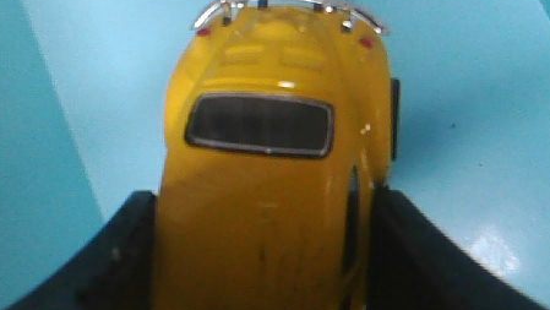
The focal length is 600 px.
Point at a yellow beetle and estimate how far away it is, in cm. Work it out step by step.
Pixel: (265, 229)
Endpoints: (159, 197), (370, 213)
Size in the image = √((370 - 159)² + (213 - 197)²) = 212 px
Real size ≈ 3.6 cm
Depth = focal length × real size / size in the image = 600 × 3.6 / 212 = 10.2 cm
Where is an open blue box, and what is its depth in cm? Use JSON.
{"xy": [508, 70], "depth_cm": 25.9}
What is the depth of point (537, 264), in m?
0.250
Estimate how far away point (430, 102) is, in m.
0.263
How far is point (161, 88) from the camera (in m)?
0.285
